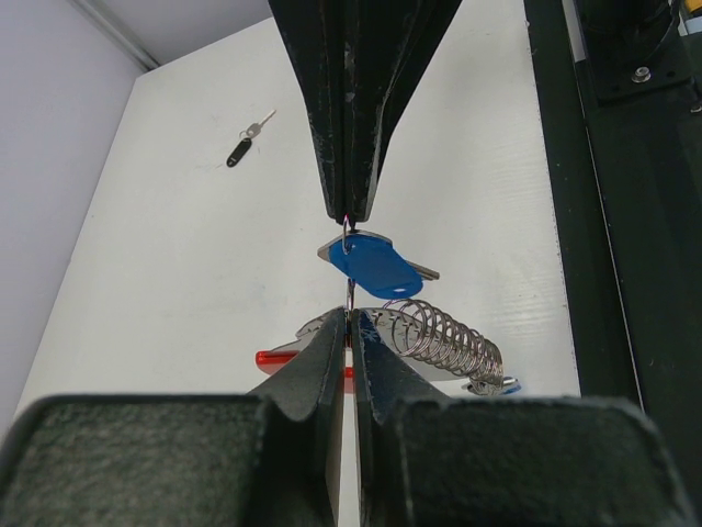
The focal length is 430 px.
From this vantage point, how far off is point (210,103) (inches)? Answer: 26.8 in from the camera.
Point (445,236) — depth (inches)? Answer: Looks like 15.9 in.
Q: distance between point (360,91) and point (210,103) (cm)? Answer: It comes to 66.2 cm.
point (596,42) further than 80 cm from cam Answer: no
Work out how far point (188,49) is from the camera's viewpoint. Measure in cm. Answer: Somewhere near 83.0 cm.
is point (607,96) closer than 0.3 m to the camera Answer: no
